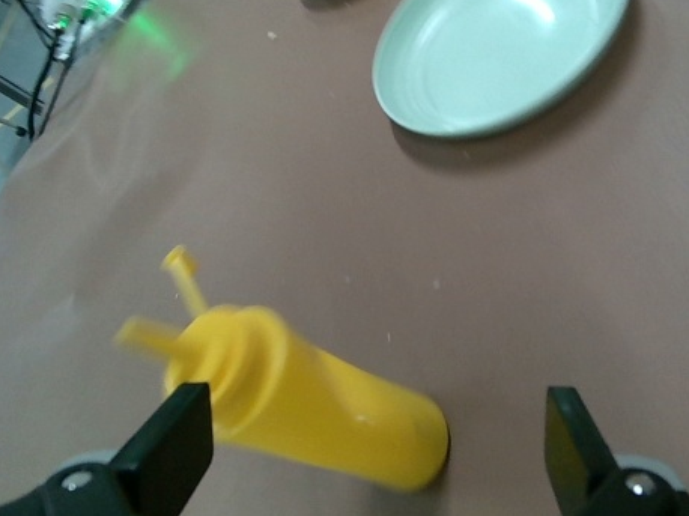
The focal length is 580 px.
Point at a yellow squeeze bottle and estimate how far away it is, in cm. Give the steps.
Location: (286, 399)
Edges: (252, 447), (313, 347)
Apparent span = √((313 − 252)² + (447 − 347)²) = 117 px
Actual span ≈ 4.1 cm
Distance from the camera = focal length × actual span / apparent span = 580 × 4.1 / 117 = 20.3 cm
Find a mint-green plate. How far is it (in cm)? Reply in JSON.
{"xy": [500, 30], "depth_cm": 43.4}
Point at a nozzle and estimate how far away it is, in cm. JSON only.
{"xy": [182, 268], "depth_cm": 21.6}
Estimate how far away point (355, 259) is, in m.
0.400
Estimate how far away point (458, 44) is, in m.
0.452
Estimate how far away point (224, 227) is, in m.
0.506
